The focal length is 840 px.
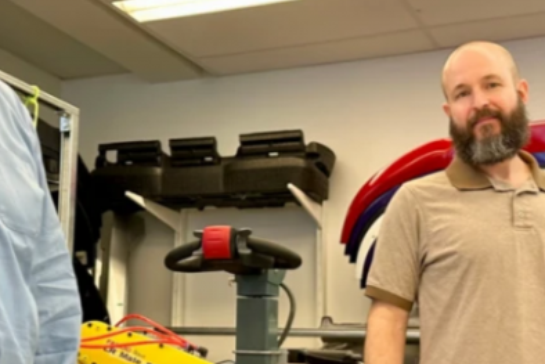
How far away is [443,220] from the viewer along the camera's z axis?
1.71 meters

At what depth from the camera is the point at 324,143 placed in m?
4.89

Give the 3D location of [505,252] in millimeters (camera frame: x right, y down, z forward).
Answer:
(443, 136, 1647)

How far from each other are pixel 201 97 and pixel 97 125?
2.47 ft

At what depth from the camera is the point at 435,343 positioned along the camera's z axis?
165cm

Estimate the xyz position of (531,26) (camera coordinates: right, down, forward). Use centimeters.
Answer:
(131, -79, 443)

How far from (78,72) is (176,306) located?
66.2 inches

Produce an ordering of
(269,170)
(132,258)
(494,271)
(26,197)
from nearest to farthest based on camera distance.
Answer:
1. (26,197)
2. (494,271)
3. (269,170)
4. (132,258)

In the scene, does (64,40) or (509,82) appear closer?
(509,82)

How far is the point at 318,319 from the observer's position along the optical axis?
4627 millimetres

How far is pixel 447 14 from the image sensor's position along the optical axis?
423 cm

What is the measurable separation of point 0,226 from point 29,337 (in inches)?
6.4

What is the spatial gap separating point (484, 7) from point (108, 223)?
7.74 ft

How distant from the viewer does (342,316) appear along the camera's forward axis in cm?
465

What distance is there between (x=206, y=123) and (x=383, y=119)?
108 cm

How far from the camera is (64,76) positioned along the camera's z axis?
550 centimetres

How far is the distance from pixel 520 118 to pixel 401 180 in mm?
2236

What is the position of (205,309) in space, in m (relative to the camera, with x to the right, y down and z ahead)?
(-0.40, 0.75, 4.93)

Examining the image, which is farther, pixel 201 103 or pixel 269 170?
pixel 201 103

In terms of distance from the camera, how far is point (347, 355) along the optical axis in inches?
145

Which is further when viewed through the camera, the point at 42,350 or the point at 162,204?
the point at 162,204

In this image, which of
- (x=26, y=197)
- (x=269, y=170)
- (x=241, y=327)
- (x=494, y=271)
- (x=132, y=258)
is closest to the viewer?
(x=26, y=197)

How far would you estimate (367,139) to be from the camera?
4817mm
